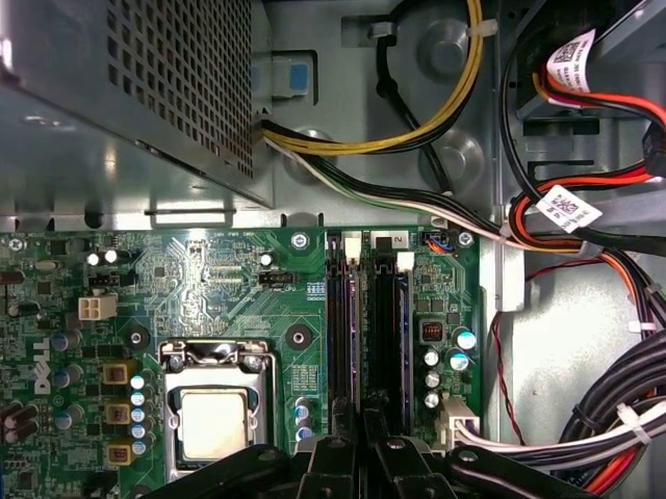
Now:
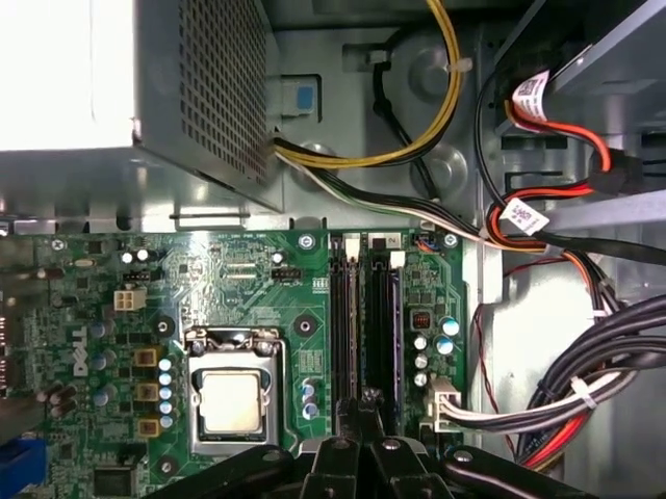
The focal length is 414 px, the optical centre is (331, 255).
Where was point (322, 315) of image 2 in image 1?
[317, 325]
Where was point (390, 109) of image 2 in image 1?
[396, 90]
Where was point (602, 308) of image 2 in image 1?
[650, 320]
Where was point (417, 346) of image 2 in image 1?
[428, 362]
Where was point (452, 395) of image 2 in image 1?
[469, 420]
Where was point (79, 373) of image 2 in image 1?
[41, 391]
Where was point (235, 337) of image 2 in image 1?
[218, 350]
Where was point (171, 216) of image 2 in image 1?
[146, 212]
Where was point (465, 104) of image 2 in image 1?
[481, 84]
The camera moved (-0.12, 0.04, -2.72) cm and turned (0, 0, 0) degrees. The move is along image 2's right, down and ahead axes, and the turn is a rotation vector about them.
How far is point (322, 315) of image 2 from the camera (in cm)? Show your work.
Same point in image 1: (317, 325)
Lens distortion: small
With the camera's turn undone = (317, 325) rotated by (0, 0, 0) degrees = (317, 325)
Disparity in y = 325 - 315 = 10 px
Pixels from centre = 325 - 255 = 70 px
Depth = (focal length * move down - pixels from centre * move ahead) / disparity = (414 * 0.04 - 70 * (-2.72)) / 10 = (16.56 - (-190.4)) / 10 = 206.96 / 10 = 20.7 cm
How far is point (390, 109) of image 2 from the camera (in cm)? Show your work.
Same point in image 1: (396, 90)
Lens distortion: small
With the camera's turn undone = (396, 90) rotated by (0, 0, 0) degrees = (396, 90)
Disparity in y = 90 - 109 = -19 px
Pixels from centre = 90 - 255 = -165 px
Depth = (focal length * move down - pixels from centre * move ahead) / disparity = (414 * 0.04 - (-165) * (-2.72)) / (-19) = (16.56 - 448.8) / (-19) = -432.24 / (-19) = 22.7 cm
